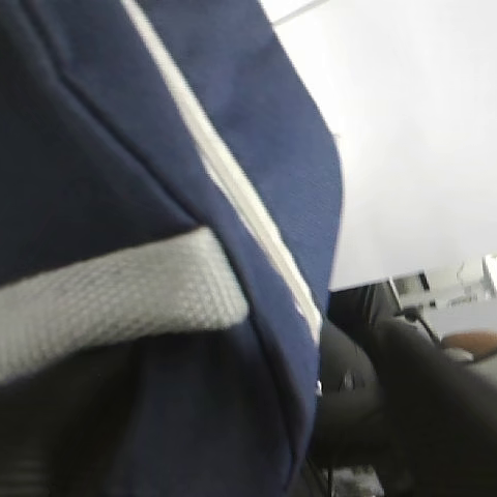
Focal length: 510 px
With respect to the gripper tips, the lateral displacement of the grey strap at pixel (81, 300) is 3.5 cm left.
